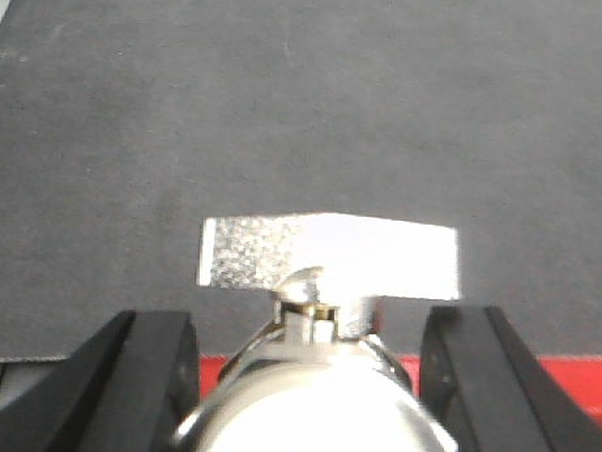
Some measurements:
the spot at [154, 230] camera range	41 cm
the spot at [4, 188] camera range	43 cm
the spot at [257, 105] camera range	46 cm
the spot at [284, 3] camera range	53 cm
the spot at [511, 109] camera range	46 cm
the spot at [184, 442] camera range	9 cm
